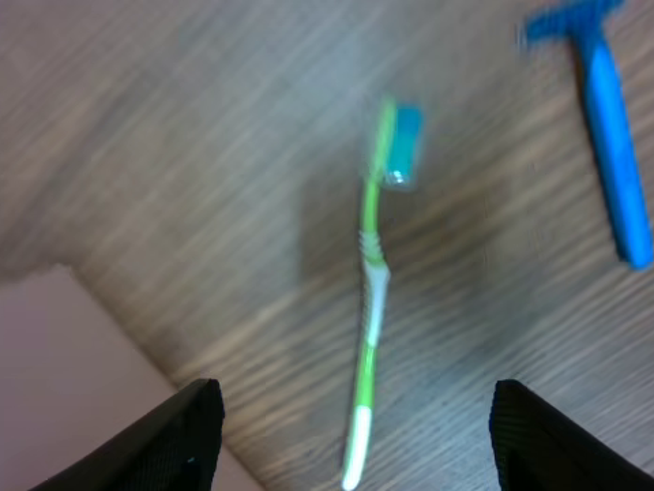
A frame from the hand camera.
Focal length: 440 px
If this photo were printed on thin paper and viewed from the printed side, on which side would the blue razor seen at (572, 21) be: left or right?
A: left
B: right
B
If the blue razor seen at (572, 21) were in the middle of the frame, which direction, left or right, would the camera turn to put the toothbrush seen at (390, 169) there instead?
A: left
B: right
A
